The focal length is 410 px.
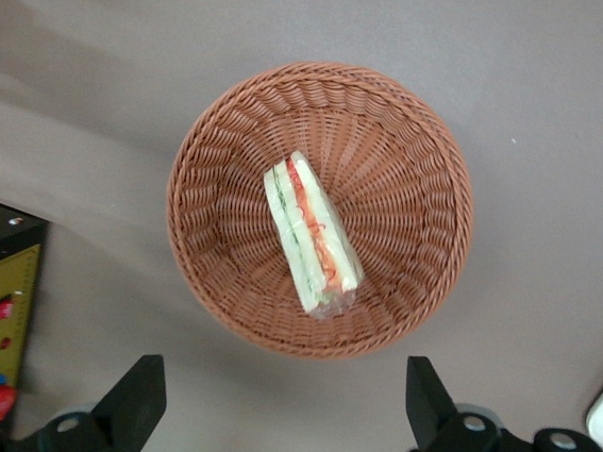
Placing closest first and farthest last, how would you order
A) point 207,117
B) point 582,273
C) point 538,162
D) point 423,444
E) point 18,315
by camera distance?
point 423,444 < point 207,117 < point 538,162 < point 582,273 < point 18,315

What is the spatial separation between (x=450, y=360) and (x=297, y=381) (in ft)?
0.61

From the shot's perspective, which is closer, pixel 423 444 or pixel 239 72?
pixel 423 444

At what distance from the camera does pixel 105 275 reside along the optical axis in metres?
0.49

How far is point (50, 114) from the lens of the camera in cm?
44.5

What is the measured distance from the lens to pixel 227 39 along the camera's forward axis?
16.02 inches

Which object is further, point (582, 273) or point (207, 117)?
point (582, 273)

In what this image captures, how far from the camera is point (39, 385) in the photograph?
0.55 metres

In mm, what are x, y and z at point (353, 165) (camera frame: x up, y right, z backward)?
(61, 52, -412)

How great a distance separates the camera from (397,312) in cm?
42.6

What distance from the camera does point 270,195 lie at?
0.39m

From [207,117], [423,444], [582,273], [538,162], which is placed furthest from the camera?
[582,273]

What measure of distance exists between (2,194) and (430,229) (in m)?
0.47

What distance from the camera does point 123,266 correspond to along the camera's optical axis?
1.594 ft

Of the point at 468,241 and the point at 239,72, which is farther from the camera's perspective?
the point at 239,72

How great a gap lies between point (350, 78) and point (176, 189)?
0.624ft

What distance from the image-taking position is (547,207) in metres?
0.42

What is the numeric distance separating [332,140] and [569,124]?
0.24 m

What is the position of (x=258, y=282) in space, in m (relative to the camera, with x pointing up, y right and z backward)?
(-0.063, -0.047, -0.463)

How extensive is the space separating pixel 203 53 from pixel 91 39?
0.11 m

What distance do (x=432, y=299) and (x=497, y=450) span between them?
318 mm

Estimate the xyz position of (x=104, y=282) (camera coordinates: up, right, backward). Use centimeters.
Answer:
(-6.7, -23.1, -49.4)

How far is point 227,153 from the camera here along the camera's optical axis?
421 mm
